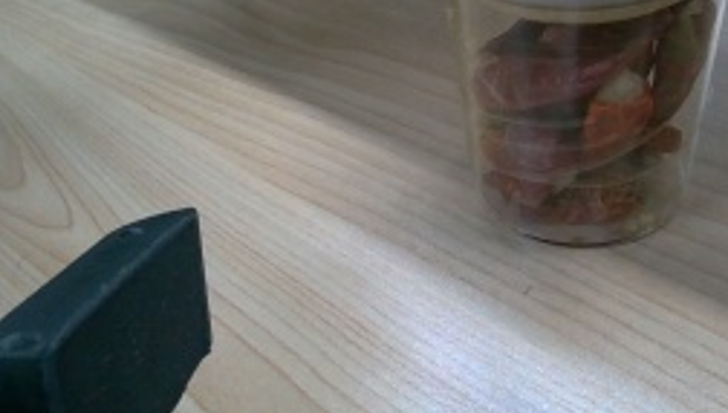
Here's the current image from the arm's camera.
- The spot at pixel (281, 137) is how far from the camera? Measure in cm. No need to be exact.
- The spot at pixel (281, 137) sits about 21 centimetres away.
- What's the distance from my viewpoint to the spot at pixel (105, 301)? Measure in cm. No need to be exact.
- I'd estimate 7 centimetres.
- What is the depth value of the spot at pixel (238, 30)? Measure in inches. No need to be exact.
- It's roughly 11 inches from the lens.
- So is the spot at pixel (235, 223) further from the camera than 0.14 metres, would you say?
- Yes.
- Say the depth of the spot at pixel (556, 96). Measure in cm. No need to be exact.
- Depth: 12 centimetres.
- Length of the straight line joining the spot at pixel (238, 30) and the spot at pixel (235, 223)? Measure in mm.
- 121 millimetres
